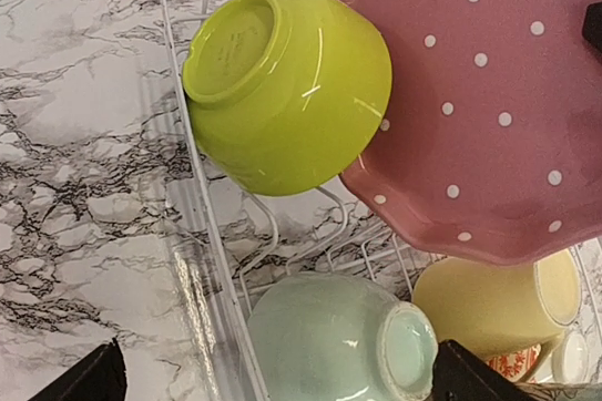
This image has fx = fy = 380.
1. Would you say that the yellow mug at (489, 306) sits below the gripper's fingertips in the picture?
No
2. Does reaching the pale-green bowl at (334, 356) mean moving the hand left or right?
Right
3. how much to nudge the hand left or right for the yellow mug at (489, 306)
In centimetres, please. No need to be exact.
12 cm to the right
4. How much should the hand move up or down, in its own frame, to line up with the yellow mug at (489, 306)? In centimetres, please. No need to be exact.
6 cm down
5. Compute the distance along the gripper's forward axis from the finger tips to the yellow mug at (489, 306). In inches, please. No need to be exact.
3 in
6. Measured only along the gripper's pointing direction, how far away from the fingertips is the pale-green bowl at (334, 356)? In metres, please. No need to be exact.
0.04 m
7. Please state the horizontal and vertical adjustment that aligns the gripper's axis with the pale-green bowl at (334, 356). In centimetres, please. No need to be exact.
3 cm to the right; 5 cm down
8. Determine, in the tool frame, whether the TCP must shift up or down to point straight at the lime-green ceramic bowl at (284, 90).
Up
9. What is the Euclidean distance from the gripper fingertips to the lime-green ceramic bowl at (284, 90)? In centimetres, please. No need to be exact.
10 cm
